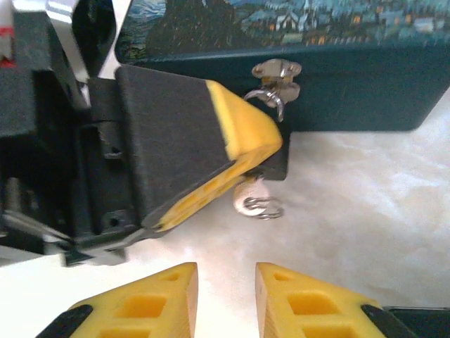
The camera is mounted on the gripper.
[request] Suppose the lens faces north horizontally: is the blue painted tin at (351, 84) more to the east or west of the image centre? Format: JSON
[reply] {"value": "east"}
[request] If you were moving the blue painted tin at (351, 84) instead, would you move it right or left, as the camera sees it, to put it dead centre? Format: JSON
[reply] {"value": "left"}
